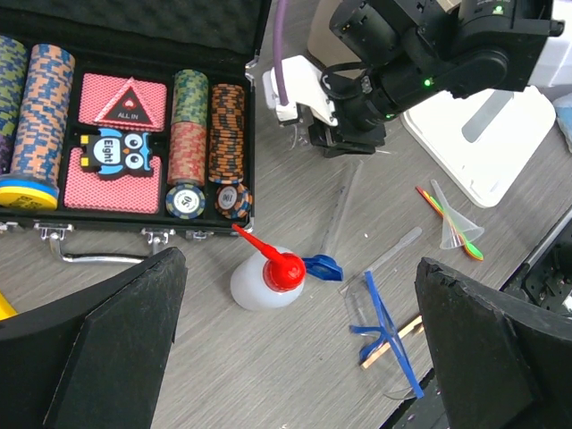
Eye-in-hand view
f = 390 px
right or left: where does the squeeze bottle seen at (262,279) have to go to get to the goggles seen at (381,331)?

right

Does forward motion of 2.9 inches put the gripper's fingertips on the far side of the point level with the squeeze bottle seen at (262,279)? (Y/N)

N

